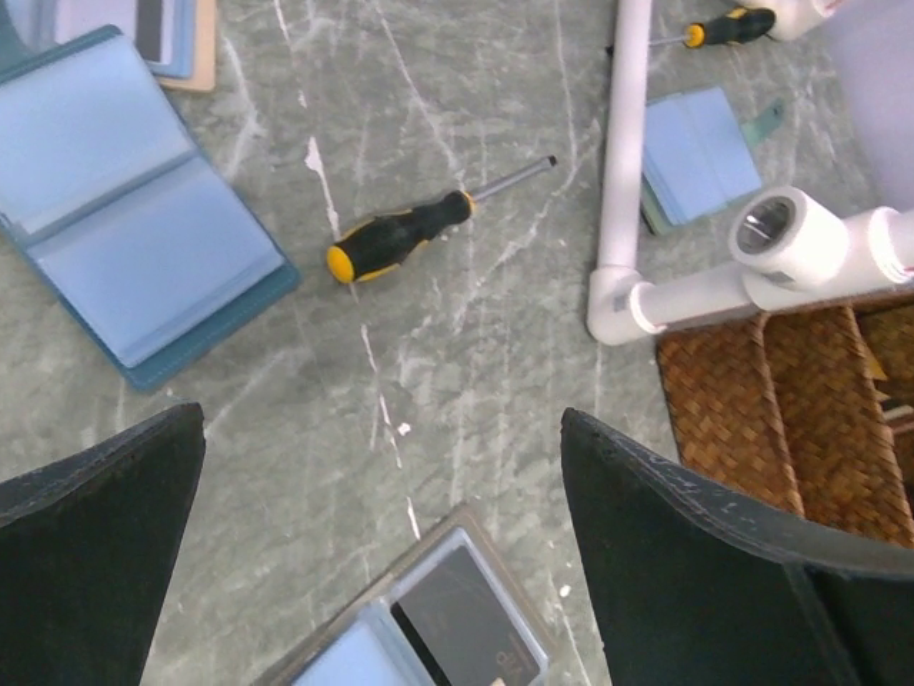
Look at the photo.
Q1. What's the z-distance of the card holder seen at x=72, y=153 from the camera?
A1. 28.7 cm.

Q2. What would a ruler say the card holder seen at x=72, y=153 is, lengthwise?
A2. 15.8 cm.

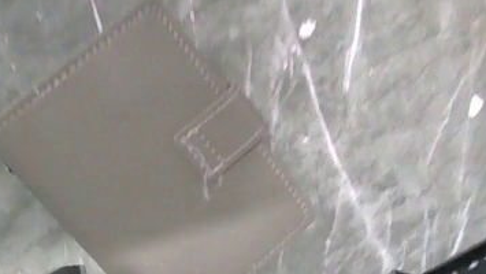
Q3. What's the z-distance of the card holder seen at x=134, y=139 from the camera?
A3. 20.2 cm.

